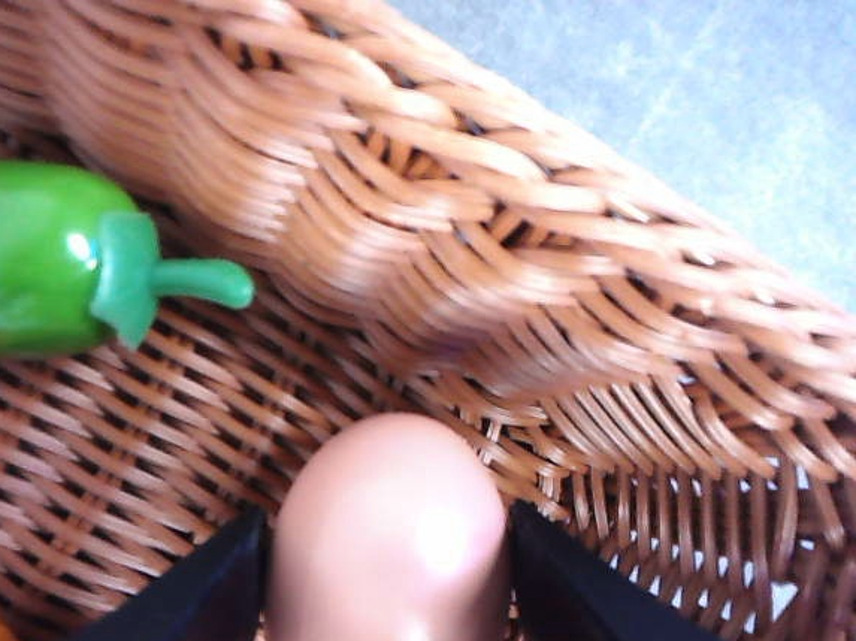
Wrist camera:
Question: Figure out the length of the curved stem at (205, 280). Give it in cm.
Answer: Somewhere around 1.6 centimetres.

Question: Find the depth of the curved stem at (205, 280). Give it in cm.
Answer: The depth is 10.3 centimetres.

